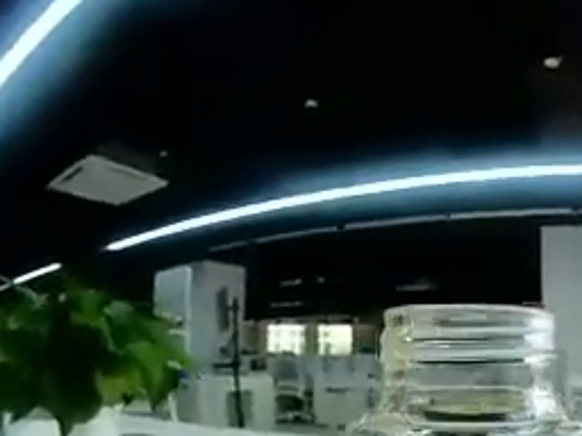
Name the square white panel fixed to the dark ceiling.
ceiling air vent or AC unit

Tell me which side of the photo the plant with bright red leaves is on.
The plant on the left has green leaves, not red ones.

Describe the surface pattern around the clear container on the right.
horizontal ridges

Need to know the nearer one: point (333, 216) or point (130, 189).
point (130, 189)

